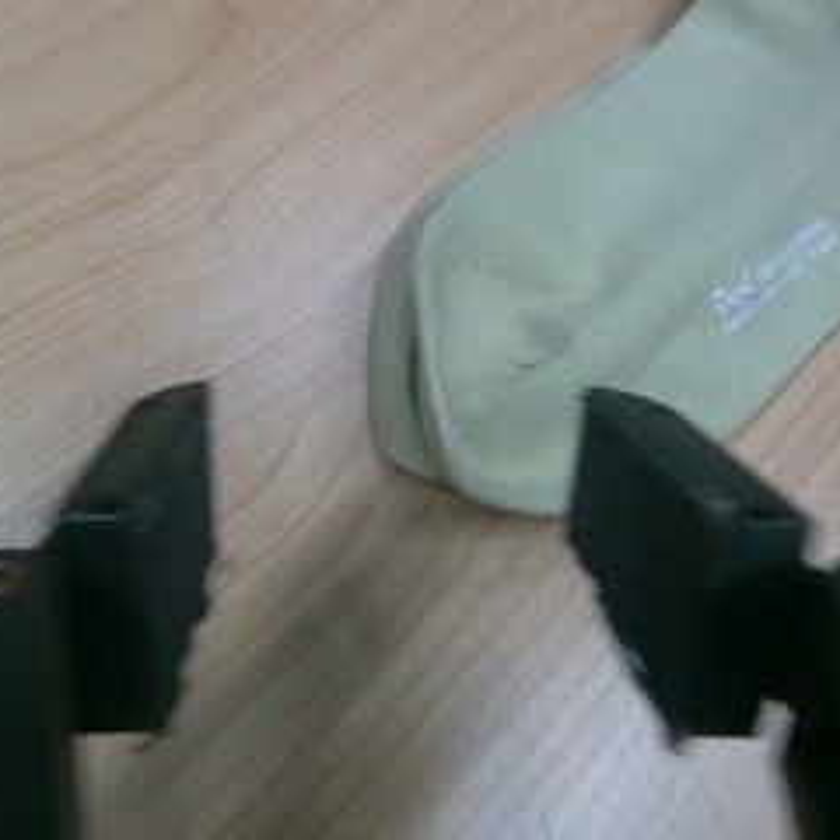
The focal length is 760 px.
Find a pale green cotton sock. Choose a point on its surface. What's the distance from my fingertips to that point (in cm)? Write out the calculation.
Where the fingertips would meet: pixel (390, 471), depth ≈ 11.4 cm
Pale green cotton sock: pixel (656, 250), depth ≈ 16.9 cm
Forward = object depth − fingertip depth = 16.9 − 11.4 = 5.5 cm
Right of the fingertips ≈ 6.4 cm
Down from the fingertips ≈ -4.6 cm
Total distance = √(forward² + right² + down²) = √(5.5² + 6.4² + (-4.6)²) = 9.6 cm
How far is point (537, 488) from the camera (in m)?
0.145
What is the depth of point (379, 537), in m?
0.139
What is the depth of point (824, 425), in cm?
15.7
